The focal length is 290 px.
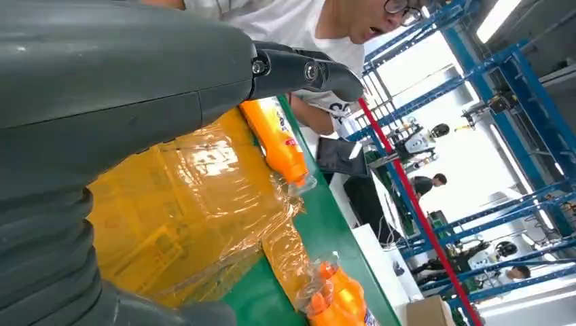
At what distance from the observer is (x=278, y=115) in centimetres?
55.2

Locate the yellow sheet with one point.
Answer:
[183, 204]

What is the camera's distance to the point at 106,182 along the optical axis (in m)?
0.267
